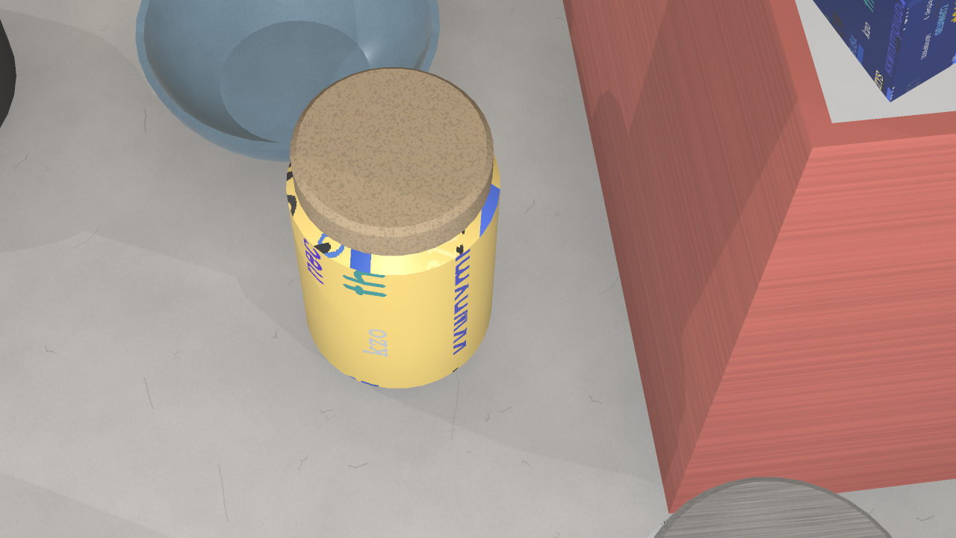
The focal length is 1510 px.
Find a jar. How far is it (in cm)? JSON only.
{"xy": [394, 224], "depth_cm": 43.5}
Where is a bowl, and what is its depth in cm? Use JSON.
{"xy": [271, 59], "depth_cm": 58.9}
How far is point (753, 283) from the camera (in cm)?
37.1
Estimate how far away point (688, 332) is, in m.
0.449
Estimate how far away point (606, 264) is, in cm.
55.3
